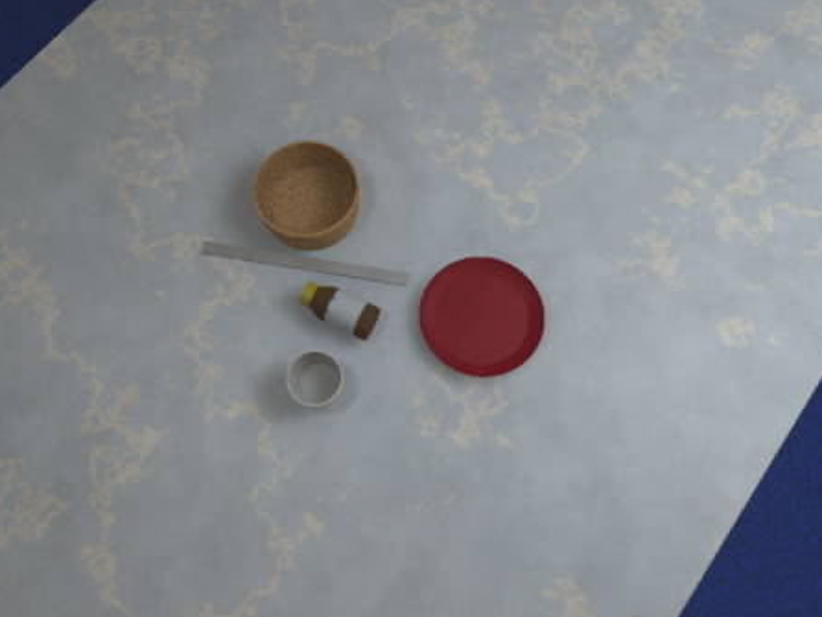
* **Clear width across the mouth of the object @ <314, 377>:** 2 inches
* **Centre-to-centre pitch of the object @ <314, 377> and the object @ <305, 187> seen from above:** 9 inches
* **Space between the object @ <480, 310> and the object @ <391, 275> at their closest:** 1 inch
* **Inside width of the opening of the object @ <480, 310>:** 6 inches
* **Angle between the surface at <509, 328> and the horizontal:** 0°
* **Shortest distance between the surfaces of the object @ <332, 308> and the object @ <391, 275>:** 1 inch
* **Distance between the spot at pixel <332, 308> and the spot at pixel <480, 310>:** 7 inches
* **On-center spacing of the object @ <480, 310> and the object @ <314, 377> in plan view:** 8 inches
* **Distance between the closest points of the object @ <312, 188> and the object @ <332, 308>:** 2 inches
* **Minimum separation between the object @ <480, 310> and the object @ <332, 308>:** 2 inches
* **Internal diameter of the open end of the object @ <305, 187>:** 5 inches
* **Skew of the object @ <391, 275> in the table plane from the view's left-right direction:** 9°
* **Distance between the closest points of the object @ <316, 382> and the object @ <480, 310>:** 4 inches
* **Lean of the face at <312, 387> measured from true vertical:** 90°
